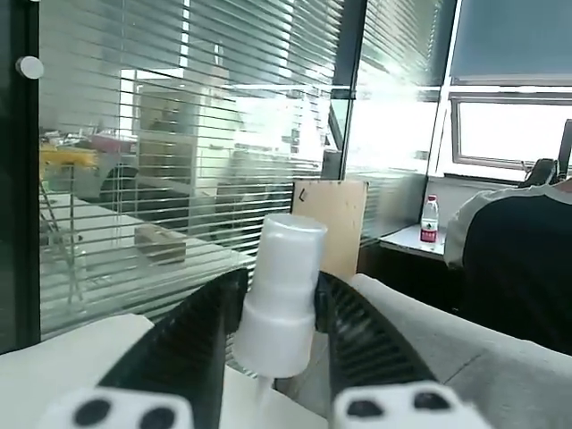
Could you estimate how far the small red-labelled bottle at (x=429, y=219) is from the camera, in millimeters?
1782
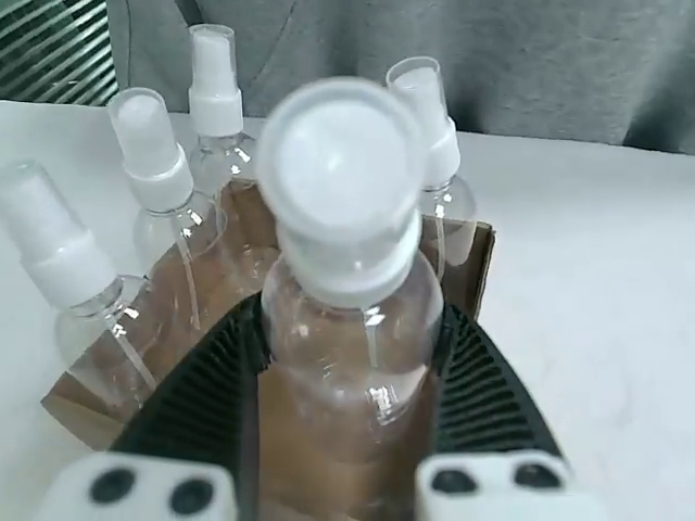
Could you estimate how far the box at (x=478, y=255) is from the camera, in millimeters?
244
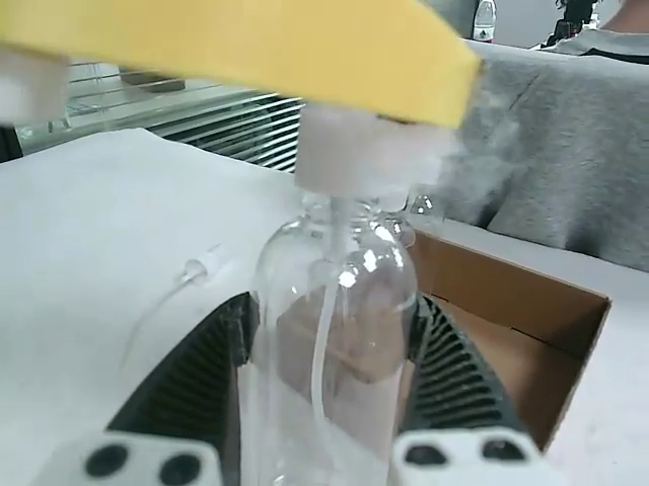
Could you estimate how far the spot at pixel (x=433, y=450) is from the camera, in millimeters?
74
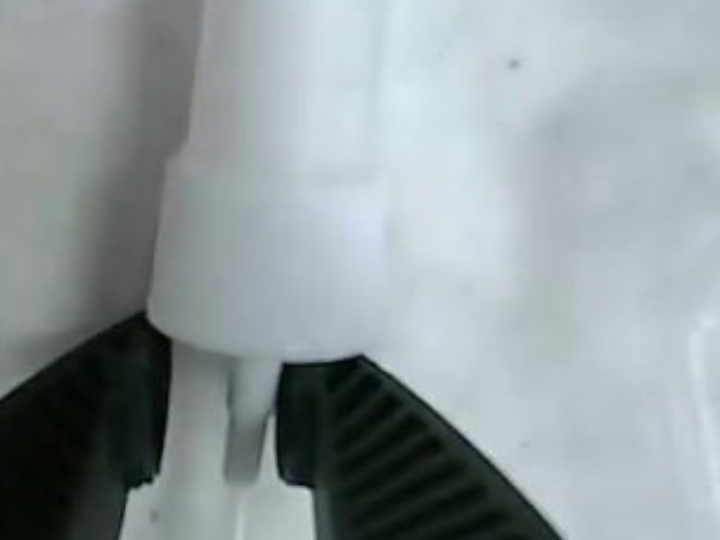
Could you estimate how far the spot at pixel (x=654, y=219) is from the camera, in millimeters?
143
